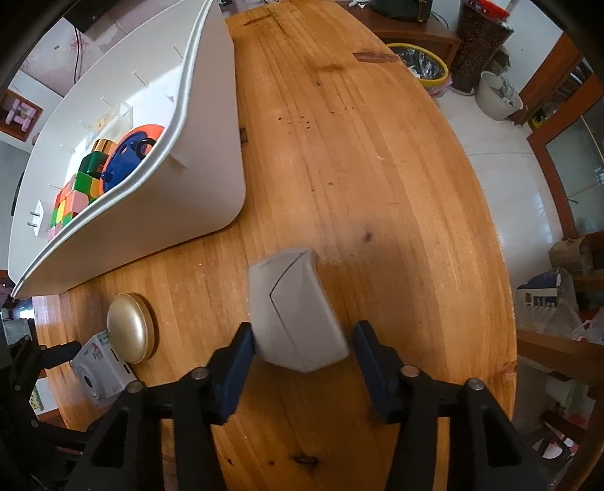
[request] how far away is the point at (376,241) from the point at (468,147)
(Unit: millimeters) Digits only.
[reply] 1078
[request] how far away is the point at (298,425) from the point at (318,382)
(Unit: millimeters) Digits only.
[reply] 36
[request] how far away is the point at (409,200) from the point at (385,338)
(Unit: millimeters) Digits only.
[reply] 82
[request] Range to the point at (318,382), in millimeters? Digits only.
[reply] 126
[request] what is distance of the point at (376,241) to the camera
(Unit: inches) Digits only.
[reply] 5.0
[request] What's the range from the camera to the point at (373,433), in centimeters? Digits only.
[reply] 11.9
